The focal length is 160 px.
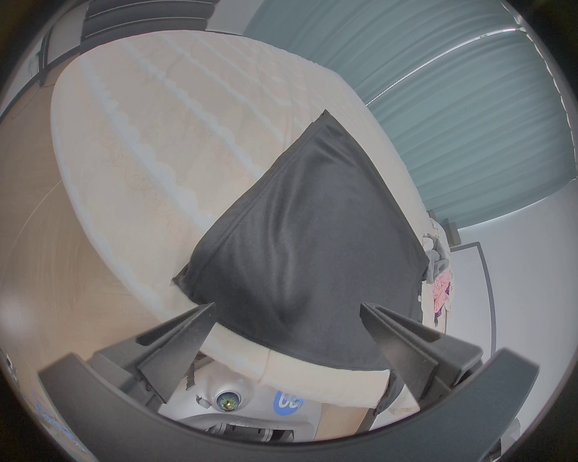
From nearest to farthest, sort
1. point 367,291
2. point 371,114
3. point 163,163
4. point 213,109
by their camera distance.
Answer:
point 163,163 < point 213,109 < point 367,291 < point 371,114

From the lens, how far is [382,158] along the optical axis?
52.3cm

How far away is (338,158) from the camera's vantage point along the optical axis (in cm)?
24.9

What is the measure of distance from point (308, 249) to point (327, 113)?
1.074ft

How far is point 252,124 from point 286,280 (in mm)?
188

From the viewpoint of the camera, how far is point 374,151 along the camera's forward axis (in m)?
0.474

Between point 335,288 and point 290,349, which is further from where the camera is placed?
point 335,288

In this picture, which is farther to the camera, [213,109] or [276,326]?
[213,109]

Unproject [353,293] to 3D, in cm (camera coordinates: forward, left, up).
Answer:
(18.6, -8.5, -8.2)

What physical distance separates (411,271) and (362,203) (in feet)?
0.953

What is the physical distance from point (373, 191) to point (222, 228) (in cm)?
32.7

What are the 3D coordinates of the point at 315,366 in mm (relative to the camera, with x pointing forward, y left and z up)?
(131, -29, -143)

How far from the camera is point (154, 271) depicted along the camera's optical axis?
0.292 ft

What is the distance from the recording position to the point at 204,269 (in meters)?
0.100

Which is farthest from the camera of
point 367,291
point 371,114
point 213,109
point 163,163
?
point 371,114

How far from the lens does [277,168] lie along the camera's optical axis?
166mm

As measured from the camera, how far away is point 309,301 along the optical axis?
0.143 m

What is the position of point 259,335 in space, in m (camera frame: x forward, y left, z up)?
(0.109, 0.023, -0.083)

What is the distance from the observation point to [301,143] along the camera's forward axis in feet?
0.655

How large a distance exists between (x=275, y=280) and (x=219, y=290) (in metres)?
0.047

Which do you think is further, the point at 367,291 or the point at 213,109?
the point at 367,291

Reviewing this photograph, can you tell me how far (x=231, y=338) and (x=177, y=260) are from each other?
0.243ft

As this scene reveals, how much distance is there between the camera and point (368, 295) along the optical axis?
0.205 metres
